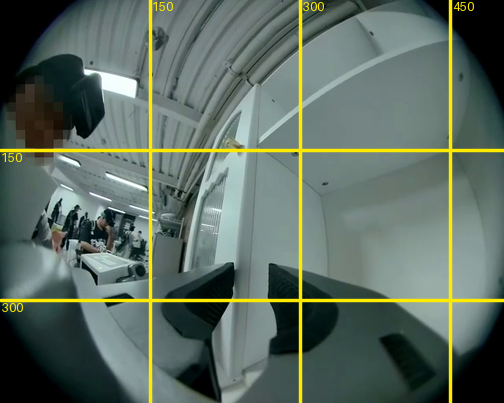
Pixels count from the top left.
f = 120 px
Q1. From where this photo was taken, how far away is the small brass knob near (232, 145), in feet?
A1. 0.5ft

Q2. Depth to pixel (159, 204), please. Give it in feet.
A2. 12.8ft

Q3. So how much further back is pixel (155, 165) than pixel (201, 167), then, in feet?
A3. 1.7ft

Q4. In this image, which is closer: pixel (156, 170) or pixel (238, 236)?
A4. Pixel (238, 236)

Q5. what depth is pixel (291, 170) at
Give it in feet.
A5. 0.7ft

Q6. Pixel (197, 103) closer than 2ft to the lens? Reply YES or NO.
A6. NO

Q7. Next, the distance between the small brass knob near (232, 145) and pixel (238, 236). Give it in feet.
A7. 0.4ft

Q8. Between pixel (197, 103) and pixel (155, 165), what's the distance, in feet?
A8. 6.3ft

